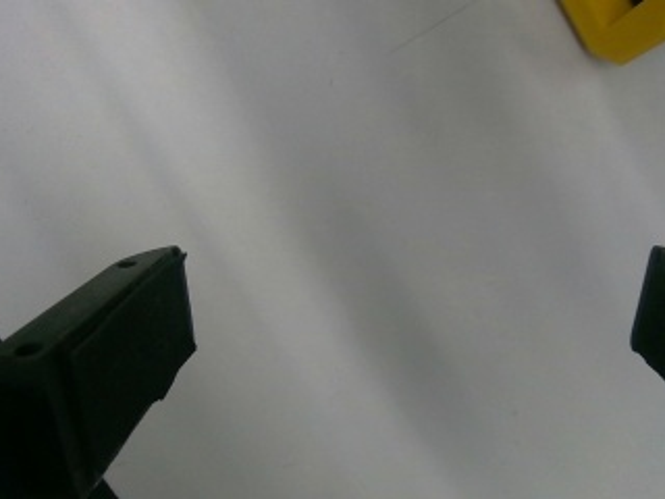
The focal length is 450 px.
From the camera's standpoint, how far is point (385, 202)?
0.667 ft

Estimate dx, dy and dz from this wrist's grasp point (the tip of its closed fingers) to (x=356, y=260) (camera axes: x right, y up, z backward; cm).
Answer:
(-0.8, 0.1, -9.4)

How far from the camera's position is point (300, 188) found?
20.3 cm

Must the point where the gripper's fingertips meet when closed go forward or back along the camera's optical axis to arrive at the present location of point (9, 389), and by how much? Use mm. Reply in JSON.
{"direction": "back", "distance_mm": 54}

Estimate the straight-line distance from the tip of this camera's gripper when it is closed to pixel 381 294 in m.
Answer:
0.095

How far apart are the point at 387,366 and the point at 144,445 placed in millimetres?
114

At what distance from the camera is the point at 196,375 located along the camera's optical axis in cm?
20.7

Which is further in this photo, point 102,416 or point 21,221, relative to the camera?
point 21,221

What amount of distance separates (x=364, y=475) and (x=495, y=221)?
133 millimetres

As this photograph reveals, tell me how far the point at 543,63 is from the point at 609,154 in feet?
0.175

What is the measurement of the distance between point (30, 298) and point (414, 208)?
172 millimetres

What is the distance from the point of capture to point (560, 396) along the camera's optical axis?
0.207 meters

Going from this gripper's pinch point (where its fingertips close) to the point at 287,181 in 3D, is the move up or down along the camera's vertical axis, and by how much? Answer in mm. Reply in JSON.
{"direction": "up", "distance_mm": 36}

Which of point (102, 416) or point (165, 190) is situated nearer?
point (102, 416)

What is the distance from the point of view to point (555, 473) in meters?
0.209

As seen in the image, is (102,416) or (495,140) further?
(495,140)

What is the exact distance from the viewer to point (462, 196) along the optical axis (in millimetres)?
203

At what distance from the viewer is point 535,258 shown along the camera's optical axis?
204 millimetres

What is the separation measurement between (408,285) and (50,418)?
6.39 inches

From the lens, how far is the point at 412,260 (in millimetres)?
205

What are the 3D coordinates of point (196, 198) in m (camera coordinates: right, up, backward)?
(-0.059, 0.022, -0.204)

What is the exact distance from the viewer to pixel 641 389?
0.207 meters

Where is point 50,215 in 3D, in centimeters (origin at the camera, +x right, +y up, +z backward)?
(-12.0, 1.5, -20.4)

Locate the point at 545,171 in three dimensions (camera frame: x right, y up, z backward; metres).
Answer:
(0.099, 0.036, -0.202)

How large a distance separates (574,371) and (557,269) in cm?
5.0
